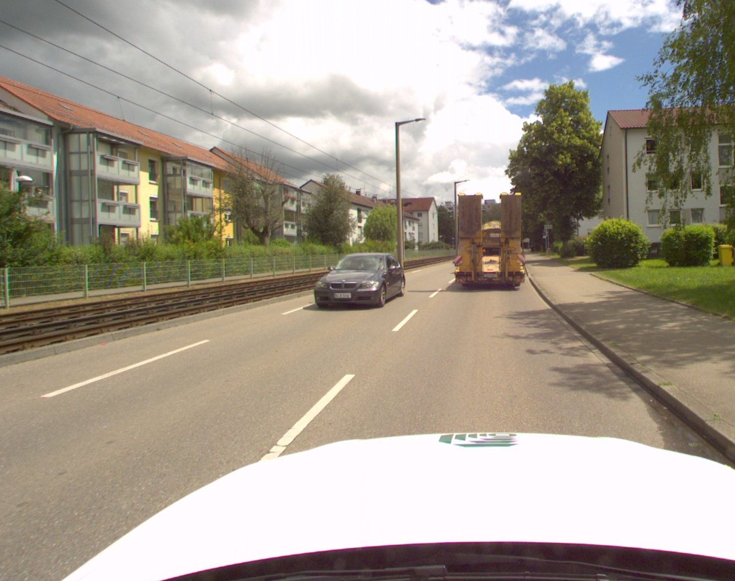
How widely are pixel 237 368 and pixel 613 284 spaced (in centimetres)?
1258

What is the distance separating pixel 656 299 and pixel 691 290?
107 cm

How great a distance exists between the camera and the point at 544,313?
33.9 ft

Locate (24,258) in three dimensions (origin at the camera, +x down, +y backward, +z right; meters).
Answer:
(-1.19, -19.03, -11.12)

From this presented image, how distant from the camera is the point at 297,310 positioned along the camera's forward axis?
39.8 ft

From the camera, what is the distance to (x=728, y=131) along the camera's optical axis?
9.83 meters

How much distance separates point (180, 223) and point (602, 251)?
80.8 feet

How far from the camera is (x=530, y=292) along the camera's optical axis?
14.9 m

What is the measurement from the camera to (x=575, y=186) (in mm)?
40584

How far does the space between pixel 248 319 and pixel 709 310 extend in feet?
31.2

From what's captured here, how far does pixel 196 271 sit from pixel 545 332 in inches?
887

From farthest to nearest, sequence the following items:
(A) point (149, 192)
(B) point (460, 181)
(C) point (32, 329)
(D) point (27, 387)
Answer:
1. (B) point (460, 181)
2. (A) point (149, 192)
3. (C) point (32, 329)
4. (D) point (27, 387)

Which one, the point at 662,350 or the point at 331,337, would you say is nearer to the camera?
the point at 662,350

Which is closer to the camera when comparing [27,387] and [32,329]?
[27,387]

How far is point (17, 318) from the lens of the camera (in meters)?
13.3

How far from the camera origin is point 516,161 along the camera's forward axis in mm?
41132

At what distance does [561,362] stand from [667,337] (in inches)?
75.9

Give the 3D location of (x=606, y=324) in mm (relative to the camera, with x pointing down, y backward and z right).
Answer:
(635, -7839, 4246)

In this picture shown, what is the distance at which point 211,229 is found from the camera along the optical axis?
31.6 m

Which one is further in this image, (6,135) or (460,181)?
(460,181)

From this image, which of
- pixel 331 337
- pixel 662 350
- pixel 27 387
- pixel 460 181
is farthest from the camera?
pixel 460 181

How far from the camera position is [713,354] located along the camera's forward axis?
534 centimetres

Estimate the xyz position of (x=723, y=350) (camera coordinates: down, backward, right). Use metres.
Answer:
(0.80, -5.41, 4.58)
